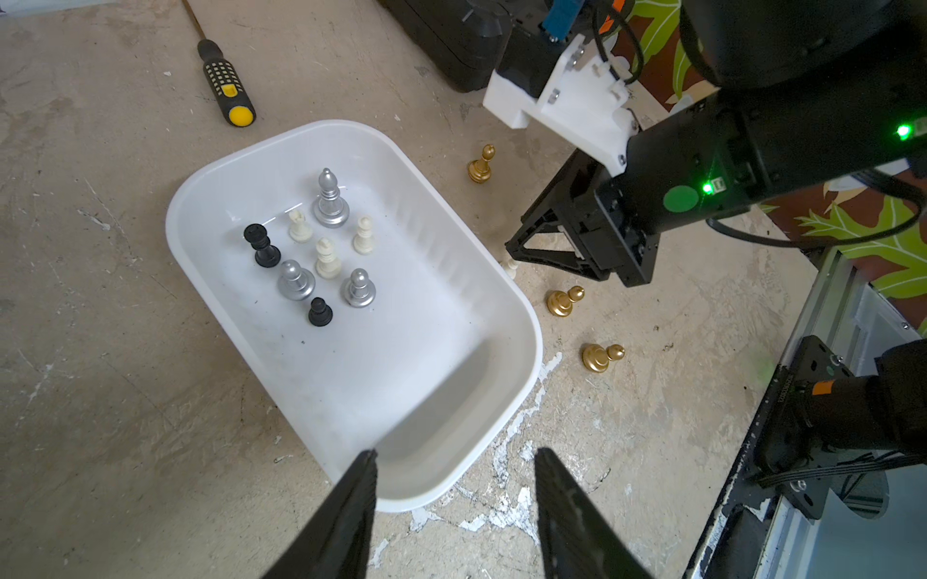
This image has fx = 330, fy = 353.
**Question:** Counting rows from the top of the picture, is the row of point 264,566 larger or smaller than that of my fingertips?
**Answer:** The row number is larger for point 264,566.

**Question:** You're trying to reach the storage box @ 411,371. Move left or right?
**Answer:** My answer: left.

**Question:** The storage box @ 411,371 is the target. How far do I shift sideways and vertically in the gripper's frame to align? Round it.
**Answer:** Move 0.04 m to the left and 0.09 m down.

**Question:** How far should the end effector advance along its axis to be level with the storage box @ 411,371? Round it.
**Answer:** Roughly 0.14 m ahead of the tips.

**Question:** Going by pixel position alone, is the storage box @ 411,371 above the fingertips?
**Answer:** Yes.

